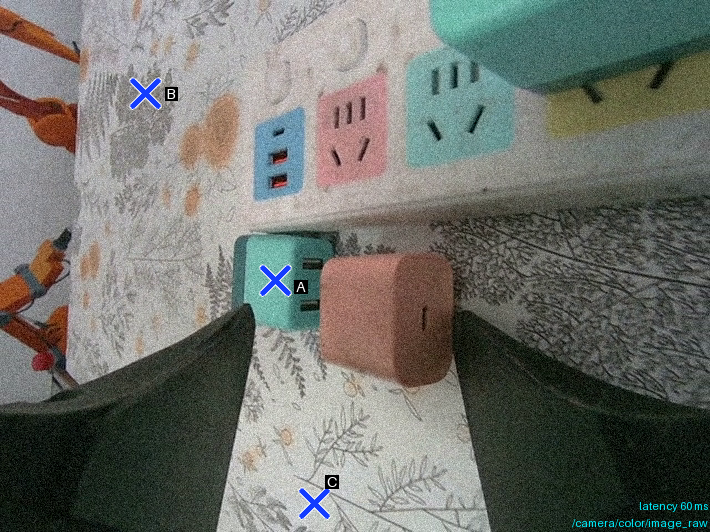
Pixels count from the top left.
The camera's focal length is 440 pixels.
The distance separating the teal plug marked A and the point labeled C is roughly 11 cm.
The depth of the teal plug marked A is 19 cm.
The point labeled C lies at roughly 21 cm from the camera.
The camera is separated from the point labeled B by 37 cm.
